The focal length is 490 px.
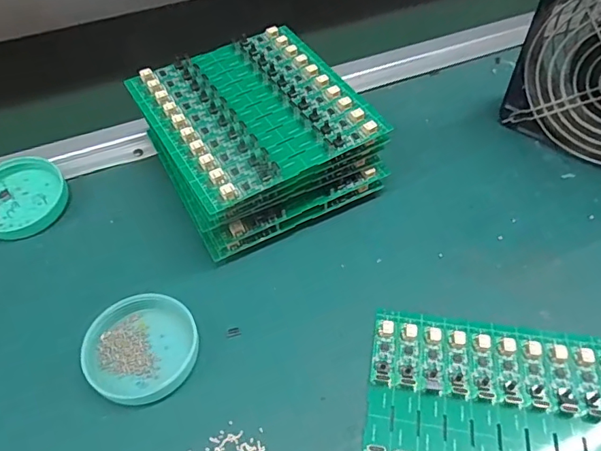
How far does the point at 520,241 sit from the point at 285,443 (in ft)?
0.689

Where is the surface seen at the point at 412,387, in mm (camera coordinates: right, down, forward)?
(63, 92, 279)

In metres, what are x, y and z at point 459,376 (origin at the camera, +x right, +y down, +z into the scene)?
(0.091, 0.086, 0.282)

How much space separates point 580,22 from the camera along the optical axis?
0.332 meters

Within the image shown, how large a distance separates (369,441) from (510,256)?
16.1 cm

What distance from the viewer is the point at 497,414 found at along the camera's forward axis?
10.55 inches

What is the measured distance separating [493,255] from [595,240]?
0.073 metres

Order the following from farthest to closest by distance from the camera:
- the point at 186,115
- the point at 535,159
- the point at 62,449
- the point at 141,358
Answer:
1. the point at 535,159
2. the point at 186,115
3. the point at 141,358
4. the point at 62,449

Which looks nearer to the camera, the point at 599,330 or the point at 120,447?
the point at 120,447

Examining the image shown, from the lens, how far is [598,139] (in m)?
0.373

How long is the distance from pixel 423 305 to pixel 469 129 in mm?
180

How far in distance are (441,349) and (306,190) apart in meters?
0.135

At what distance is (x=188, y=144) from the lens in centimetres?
31.5

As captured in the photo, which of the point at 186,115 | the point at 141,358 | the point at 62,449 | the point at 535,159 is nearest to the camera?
the point at 62,449

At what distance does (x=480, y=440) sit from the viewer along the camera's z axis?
260mm

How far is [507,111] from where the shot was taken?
1.355 feet

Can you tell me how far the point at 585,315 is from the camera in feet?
1.011

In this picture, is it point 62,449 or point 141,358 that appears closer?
point 62,449

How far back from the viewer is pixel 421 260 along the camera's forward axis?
1.115 ft

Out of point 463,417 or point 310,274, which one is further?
point 310,274

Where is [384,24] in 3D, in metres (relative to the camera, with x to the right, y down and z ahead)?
(0.122, -0.290, 0.708)

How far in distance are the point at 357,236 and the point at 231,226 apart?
9.0 centimetres

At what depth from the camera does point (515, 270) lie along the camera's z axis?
0.331 m
